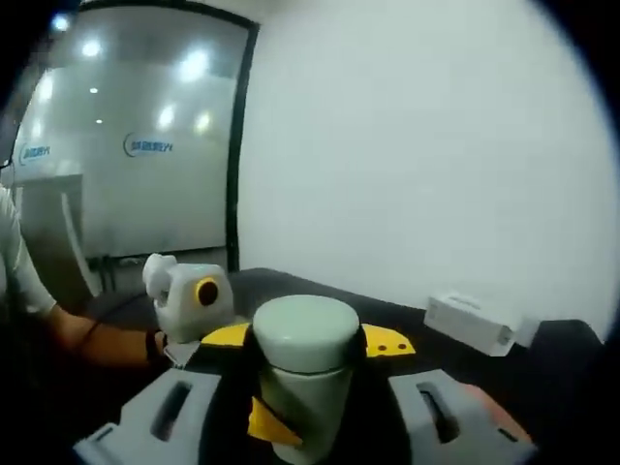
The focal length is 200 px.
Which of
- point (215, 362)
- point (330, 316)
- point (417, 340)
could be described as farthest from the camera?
point (417, 340)

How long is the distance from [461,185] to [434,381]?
0.46 meters

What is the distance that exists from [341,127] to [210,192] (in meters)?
0.65

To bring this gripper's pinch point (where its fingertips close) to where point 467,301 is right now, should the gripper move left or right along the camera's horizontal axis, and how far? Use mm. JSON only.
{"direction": "right", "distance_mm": 291}

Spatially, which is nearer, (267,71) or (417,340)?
(417,340)

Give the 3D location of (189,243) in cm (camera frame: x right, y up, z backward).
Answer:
(-53.8, -5.4, -81.5)

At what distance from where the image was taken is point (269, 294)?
21.63 inches

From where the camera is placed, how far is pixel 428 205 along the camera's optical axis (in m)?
0.41

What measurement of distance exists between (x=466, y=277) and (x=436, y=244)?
11.1 centimetres

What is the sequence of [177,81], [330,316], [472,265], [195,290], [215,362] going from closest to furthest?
[215,362], [330,316], [195,290], [472,265], [177,81]

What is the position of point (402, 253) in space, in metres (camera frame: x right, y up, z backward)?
(0.230, -0.053, -0.464)

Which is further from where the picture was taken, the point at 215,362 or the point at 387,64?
the point at 387,64

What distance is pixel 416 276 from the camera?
44.1cm

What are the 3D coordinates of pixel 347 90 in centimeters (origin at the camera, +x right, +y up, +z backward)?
(12.0, 43.6, -51.6)

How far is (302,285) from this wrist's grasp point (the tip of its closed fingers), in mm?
516

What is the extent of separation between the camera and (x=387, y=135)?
460 millimetres

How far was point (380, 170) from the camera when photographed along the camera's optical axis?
1.596 feet

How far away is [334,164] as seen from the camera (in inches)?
22.65

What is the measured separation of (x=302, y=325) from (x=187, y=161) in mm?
928

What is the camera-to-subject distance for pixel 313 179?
633 mm

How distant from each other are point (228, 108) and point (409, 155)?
90.2cm

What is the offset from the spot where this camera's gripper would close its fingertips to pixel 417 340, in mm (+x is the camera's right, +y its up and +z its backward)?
(187, -143, -170)

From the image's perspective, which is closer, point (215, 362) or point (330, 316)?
point (215, 362)

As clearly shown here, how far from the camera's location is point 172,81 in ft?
1.98

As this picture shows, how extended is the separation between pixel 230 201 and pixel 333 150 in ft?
1.93

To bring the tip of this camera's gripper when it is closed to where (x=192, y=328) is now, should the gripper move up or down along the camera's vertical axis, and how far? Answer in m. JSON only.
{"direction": "down", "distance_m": 0.027}

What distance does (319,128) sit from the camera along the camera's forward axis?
1.969 feet
